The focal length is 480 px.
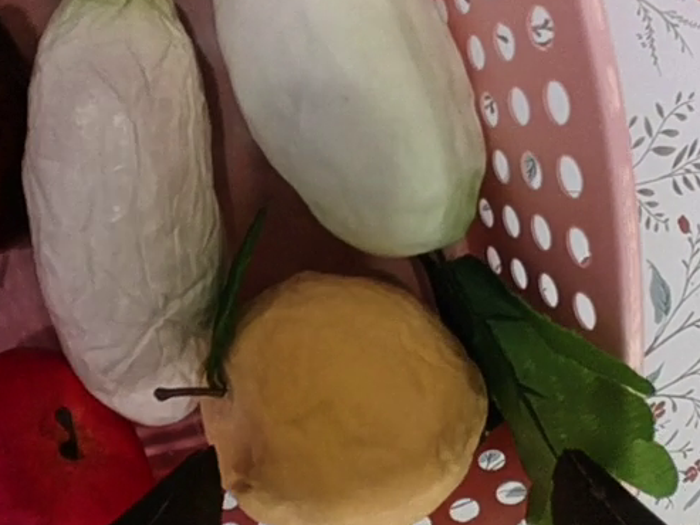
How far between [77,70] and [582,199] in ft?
0.36

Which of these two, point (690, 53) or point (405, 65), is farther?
point (690, 53)

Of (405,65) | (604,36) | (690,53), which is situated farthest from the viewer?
(690,53)

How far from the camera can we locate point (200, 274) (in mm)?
116

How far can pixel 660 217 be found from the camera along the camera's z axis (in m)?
0.17

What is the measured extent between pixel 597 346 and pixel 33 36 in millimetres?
186

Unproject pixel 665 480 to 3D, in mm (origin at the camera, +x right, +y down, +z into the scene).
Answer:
(65, 47, 79)

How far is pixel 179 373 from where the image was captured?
117 millimetres

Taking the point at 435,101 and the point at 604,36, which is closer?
the point at 604,36

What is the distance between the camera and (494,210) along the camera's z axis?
4.93 inches

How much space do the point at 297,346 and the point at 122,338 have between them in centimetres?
4.4

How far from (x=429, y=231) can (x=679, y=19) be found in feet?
0.51

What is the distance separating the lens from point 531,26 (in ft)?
0.27

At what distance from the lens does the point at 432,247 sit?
0.11 m

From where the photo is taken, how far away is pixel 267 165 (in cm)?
14.7

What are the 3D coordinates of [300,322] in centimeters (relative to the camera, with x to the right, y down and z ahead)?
(-1.1, 1.3, 10.4)

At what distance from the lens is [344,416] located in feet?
0.32

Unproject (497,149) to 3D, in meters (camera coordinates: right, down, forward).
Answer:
(0.036, -0.028, 0.113)

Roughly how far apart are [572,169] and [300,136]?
5.6cm

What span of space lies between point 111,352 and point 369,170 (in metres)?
0.08

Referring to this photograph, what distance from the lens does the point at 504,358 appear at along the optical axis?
0.360ft

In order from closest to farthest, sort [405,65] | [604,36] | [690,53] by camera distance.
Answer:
[604,36], [405,65], [690,53]
